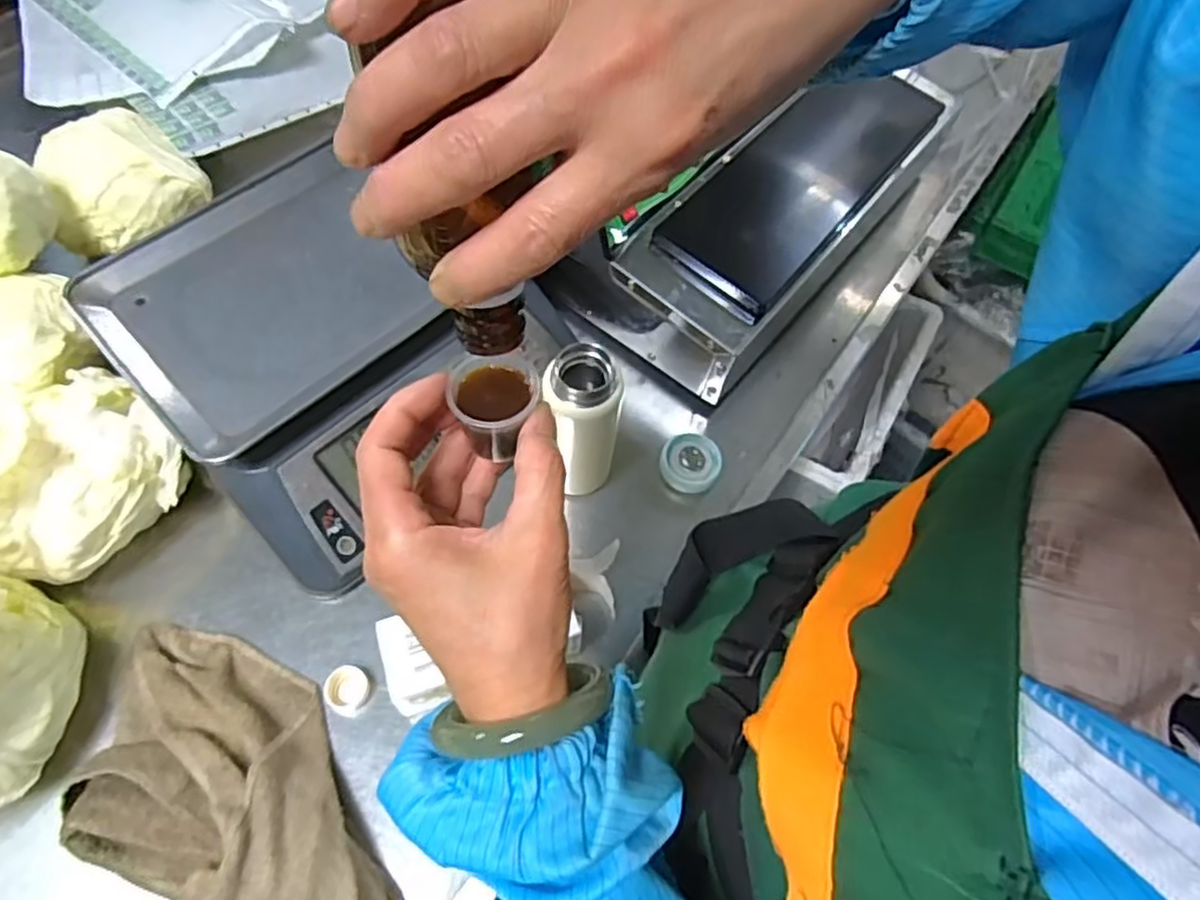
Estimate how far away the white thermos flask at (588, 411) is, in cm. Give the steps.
Edges: (570, 345), (603, 486)
Actual size ≈ 12.1 cm
Size in pixels = √((603 - 570)² + (486 - 345)²) = 145 px
Focal length ≈ 710 px
Distance = focal length · actual size / size in pixels = 710 · 12.1 / 145 = 59.2 cm
